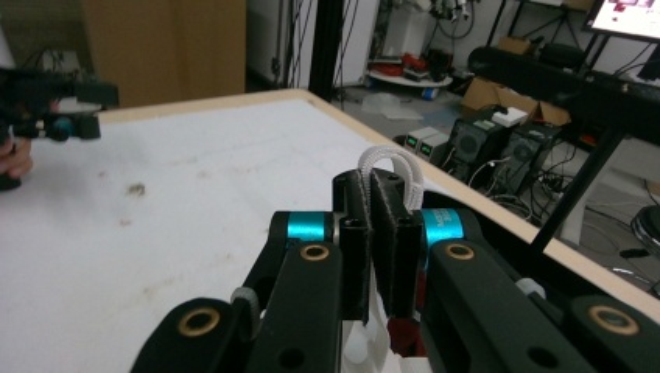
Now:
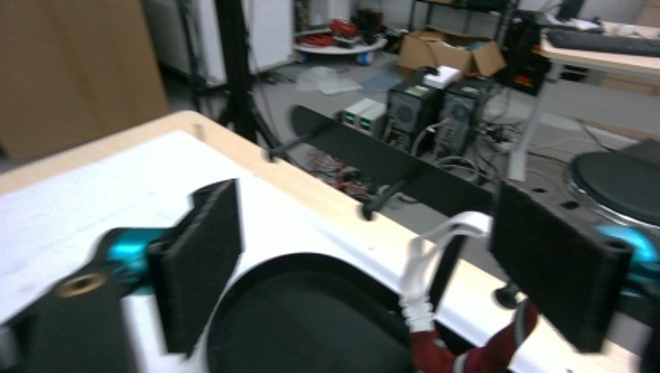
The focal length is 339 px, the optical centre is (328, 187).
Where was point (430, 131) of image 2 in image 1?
[491, 165]
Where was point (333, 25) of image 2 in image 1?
[405, 58]
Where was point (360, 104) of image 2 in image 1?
[423, 131]
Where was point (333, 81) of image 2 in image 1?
[396, 108]
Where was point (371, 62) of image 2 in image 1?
[434, 98]
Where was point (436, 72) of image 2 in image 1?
[506, 111]
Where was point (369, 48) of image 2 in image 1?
[436, 85]
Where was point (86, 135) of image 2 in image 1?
hidden
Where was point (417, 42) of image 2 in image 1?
[485, 85]
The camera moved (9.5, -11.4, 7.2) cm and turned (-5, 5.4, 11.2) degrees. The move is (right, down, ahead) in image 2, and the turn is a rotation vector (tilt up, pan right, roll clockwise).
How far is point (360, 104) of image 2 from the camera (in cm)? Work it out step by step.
Same point in image 1: (423, 131)
Lens distortion: small
Without the rotation = (423, 131) rotated by (5, -5.4, -11.2) degrees = (376, 87)
Shift in y = 87 - 104 = -17 px
Pixels from centre = 87 - 187 = -100 px
Depth = (focal length * move down - pixels from centre * move ahead) / shift = (339 * (-11.4) - (-100) * 7.2) / (-17) = (-3864.6 - (-720)) / (-17) = -3144.6 / (-17) = 185.0 cm
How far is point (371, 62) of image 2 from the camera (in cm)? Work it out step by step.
Same point in image 1: (434, 98)
Lens distortion: small
Without the rotation = (434, 98) rotated by (5, -5.4, -11.2) degrees = (380, 52)
Shift in y = 52 - 62 = -10 px
Pixels from centre = 52 - 187 = -135 px
Depth = (focal length * move down - pixels from centre * move ahead) / shift = (339 * (-11.4) - (-135) * 7.2) / (-10) = (-3864.6 - (-972)) / (-10) = -2892.6 / (-10) = 289.3 cm
